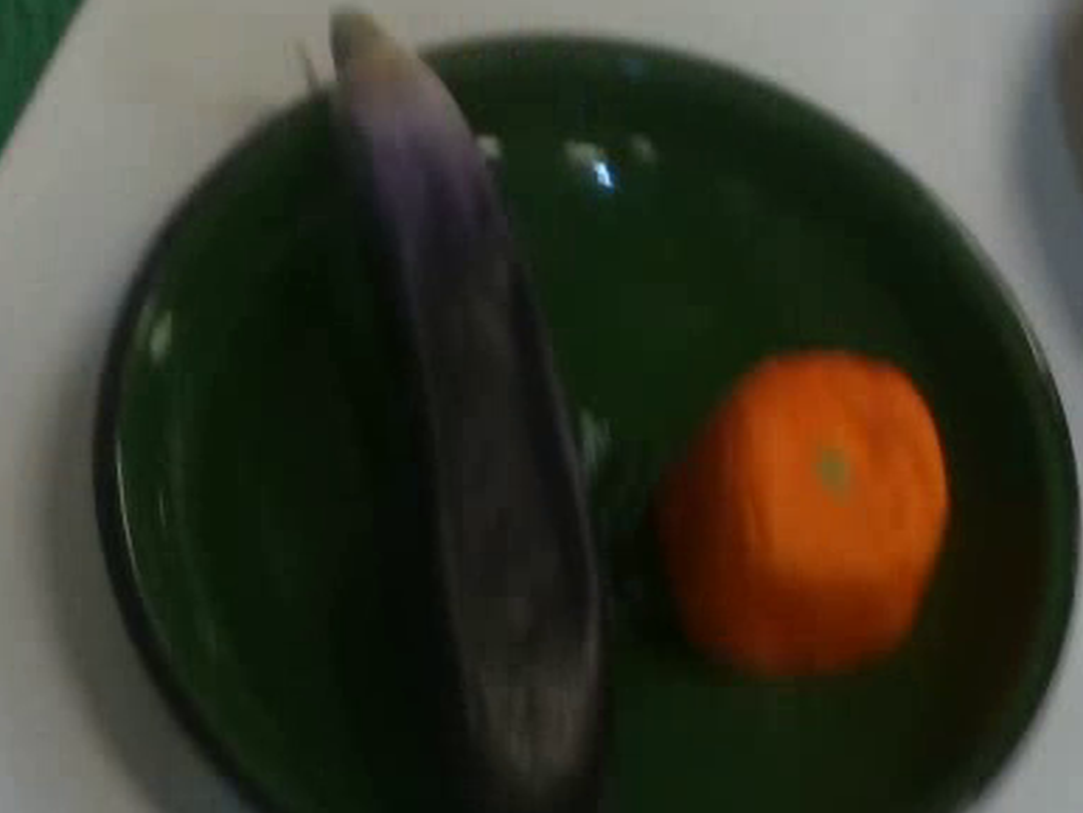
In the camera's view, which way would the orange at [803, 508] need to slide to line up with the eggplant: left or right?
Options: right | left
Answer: left
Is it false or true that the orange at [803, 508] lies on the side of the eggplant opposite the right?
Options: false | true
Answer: false
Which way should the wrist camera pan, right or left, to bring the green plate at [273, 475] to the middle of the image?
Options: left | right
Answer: left
